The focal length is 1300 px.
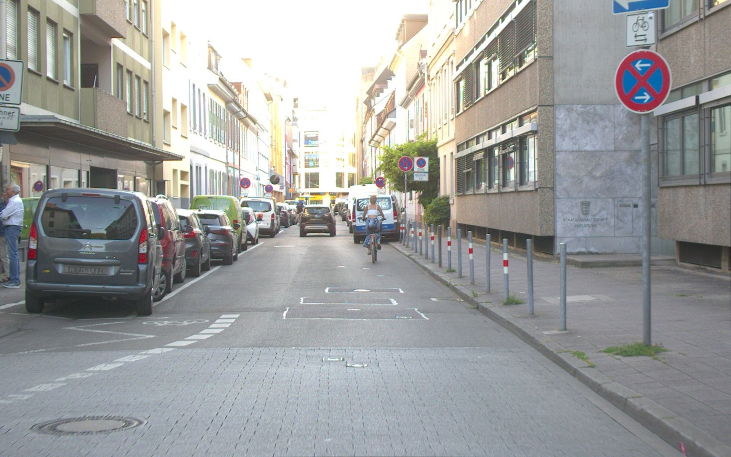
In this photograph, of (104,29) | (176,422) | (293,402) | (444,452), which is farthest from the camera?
(104,29)

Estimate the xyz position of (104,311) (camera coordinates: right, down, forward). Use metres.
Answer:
(-3.87, 1.30, 19.48)

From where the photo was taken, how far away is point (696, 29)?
25332 millimetres

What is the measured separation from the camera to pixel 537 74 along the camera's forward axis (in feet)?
107

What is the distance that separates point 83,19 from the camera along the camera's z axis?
110 feet

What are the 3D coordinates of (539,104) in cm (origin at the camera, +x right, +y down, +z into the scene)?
(437, -295, 3235)

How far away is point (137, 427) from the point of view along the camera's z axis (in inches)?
352

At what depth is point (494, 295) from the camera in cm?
2086

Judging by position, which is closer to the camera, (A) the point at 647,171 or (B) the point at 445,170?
(A) the point at 647,171

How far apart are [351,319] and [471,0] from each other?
3341 cm

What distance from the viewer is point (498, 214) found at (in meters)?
41.3

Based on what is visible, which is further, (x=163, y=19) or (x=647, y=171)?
(x=163, y=19)

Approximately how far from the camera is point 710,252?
84.3 feet

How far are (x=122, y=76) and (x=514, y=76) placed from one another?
11812 millimetres

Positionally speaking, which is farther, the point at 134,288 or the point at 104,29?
the point at 104,29

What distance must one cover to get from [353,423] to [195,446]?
1333 millimetres

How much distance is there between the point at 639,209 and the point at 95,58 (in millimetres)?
17666

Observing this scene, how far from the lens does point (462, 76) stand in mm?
54527

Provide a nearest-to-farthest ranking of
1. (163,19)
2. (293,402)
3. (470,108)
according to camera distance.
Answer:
(293,402) → (163,19) → (470,108)

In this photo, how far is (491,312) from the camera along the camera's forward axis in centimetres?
1922

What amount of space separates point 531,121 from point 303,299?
1476 cm

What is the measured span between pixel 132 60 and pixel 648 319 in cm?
2813

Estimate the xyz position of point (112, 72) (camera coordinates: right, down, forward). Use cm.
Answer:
(-758, -456, 3948)
